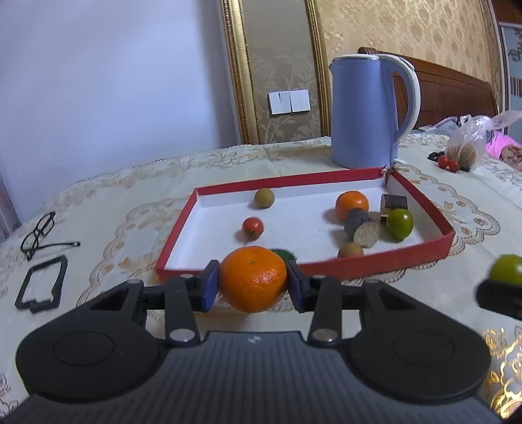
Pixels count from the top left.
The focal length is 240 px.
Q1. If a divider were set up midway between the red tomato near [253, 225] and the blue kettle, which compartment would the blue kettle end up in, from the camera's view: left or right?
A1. Right

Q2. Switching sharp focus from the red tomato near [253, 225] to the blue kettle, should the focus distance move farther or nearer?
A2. Farther

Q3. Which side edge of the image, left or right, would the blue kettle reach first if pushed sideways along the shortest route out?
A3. Right

